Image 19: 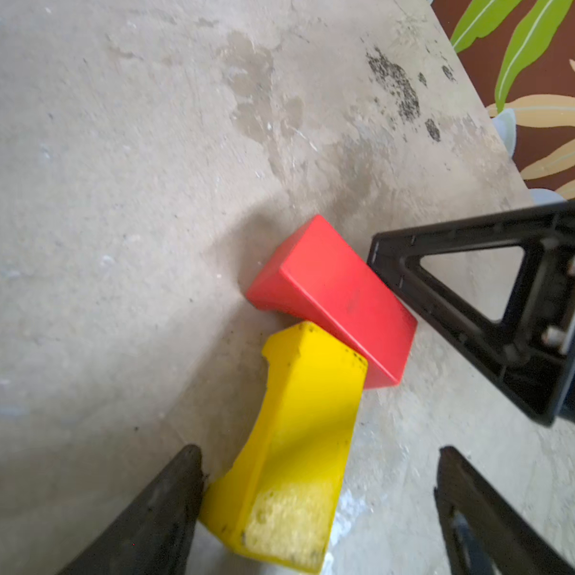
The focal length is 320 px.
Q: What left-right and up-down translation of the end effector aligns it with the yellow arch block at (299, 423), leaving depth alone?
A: left: 5 mm; up: 12 mm
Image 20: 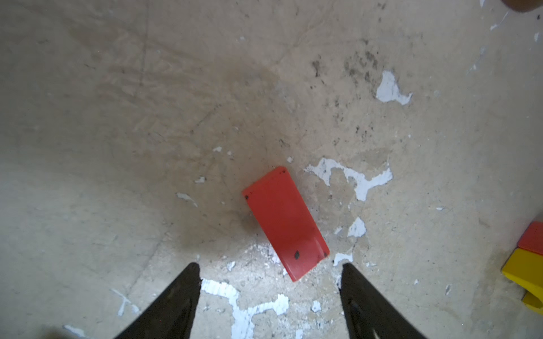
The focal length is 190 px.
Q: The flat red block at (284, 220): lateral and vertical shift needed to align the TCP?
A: right: 9 mm; up: 11 mm
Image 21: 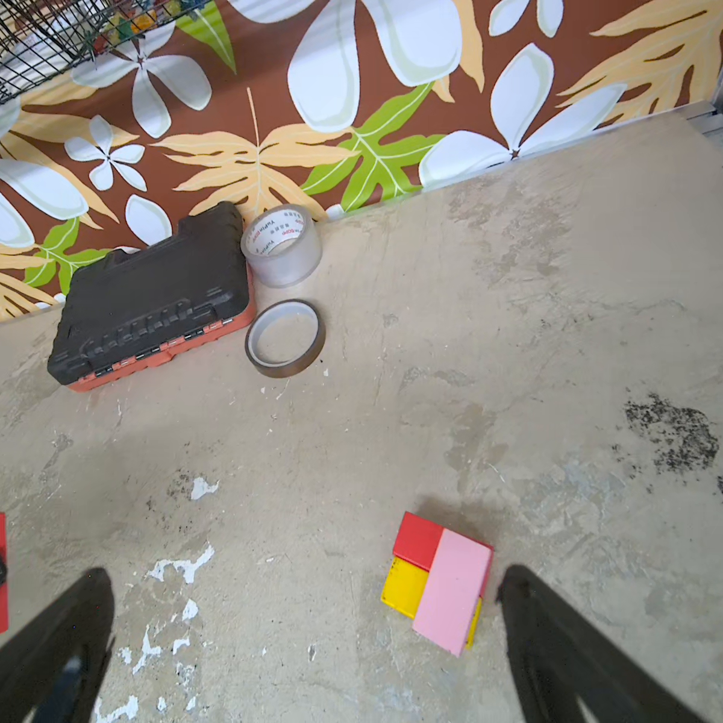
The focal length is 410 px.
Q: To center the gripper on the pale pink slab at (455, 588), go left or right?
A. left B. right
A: B
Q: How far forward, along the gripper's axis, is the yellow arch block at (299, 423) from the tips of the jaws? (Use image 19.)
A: 5 mm
